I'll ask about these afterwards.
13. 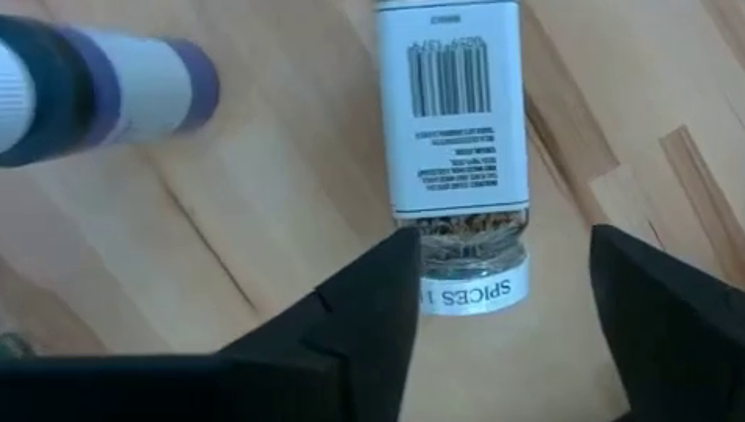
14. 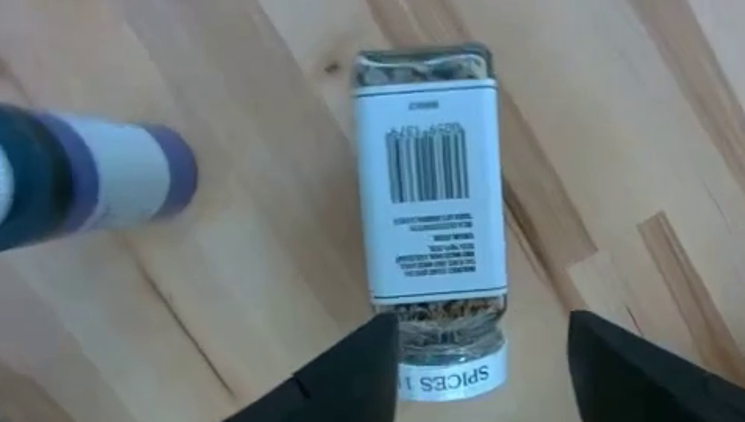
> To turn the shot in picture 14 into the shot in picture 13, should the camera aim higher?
no
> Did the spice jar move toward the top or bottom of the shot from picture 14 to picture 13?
top
